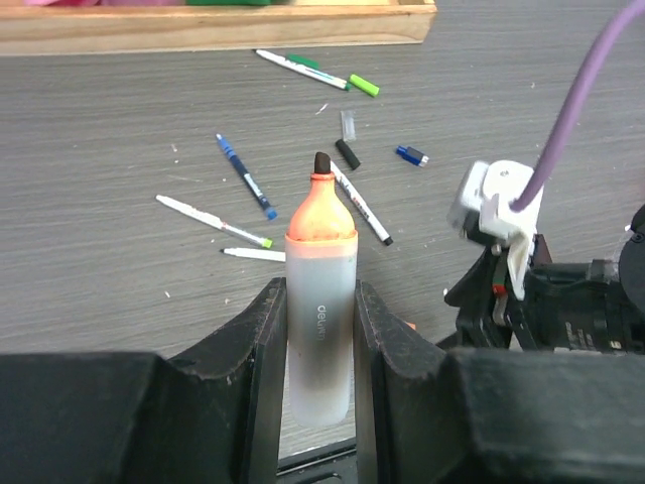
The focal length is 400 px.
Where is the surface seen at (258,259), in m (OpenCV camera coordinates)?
(-0.067, 0.016, 0.412)

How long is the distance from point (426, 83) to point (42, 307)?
1.733 ft

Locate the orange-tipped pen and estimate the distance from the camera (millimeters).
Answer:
[321, 227], 123 millimeters

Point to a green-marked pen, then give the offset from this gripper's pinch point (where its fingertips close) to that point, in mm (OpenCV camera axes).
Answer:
(302, 69), offset (-23, -241, 356)

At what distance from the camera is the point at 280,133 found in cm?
47.3

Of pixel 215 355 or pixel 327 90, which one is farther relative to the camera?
pixel 327 90

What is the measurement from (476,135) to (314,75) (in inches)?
9.12

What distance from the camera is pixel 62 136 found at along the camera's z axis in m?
0.416

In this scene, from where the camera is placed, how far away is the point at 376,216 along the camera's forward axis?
1.507ft

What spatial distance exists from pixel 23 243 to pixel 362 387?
15.97 inches

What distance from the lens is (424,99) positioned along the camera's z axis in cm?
54.0

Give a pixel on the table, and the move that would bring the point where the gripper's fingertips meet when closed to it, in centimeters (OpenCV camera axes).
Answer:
(524, 92), offset (30.4, -24.4, 43.7)

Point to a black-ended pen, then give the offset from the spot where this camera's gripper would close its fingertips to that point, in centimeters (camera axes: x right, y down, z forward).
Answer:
[362,208], offset (4.7, -5.7, 30.1)

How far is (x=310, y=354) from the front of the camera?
138 millimetres

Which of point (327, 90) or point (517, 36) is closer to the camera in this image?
point (327, 90)

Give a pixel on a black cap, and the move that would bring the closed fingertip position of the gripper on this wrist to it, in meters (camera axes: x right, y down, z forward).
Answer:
[348,153], offset (0.032, -0.124, 0.322)

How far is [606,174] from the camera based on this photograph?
55.9 centimetres

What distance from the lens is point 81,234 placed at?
0.385 meters

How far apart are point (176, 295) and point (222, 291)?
0.043 m

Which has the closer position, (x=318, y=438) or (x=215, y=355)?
(x=215, y=355)

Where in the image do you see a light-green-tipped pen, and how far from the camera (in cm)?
[215,220], 41.0 cm

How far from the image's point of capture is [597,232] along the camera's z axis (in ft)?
1.700

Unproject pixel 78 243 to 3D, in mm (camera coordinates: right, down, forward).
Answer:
(-239, 0, 381)
